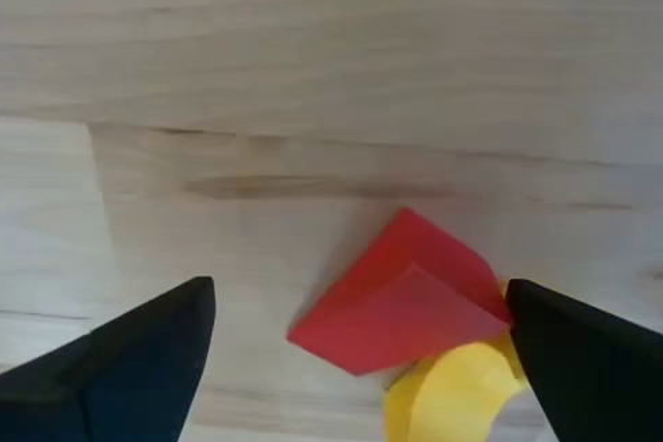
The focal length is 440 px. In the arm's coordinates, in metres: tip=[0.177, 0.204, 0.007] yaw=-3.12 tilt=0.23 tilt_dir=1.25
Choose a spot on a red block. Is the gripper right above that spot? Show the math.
Red block: at (396, 309)
Going straight down, the gripper lands at: (364, 277)
Offset right in the image ≈ 0.009 m
Offset up in the image ≈ -0.005 m
Image right, in the arm's axes = (cos(yaw), sin(yaw)) = (cos(-3.12), sin(-3.12)) = (-1.000, -0.022)
Image up, in the arm's axes = (-sin(yaw), cos(yaw)) = (0.022, -1.000)
Move = offset right · image right + offset up · image up = 0.009 · (-1.000, -0.022) + (-0.005) · (0.022, -1.000) = (-0.009, 0.005) m
New position = tip + move = (0.177, 0.204) + (-0.009, 0.005) = (0.168, 0.209) m
Distance to move = √((-0.009)² + 0.005²) = 0.010 m
Lined up (within 0.02 m)? 0.010 < 0.02, so yes
